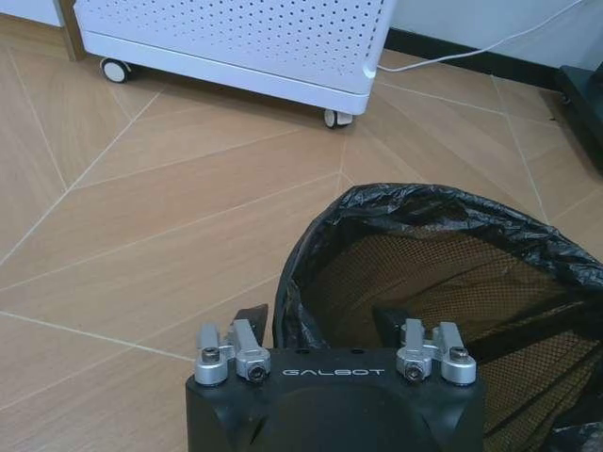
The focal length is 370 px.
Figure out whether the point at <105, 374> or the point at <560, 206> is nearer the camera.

the point at <105, 374>

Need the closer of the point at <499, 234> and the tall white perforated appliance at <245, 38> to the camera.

the point at <499, 234>

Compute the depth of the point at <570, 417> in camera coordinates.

about 10.4in

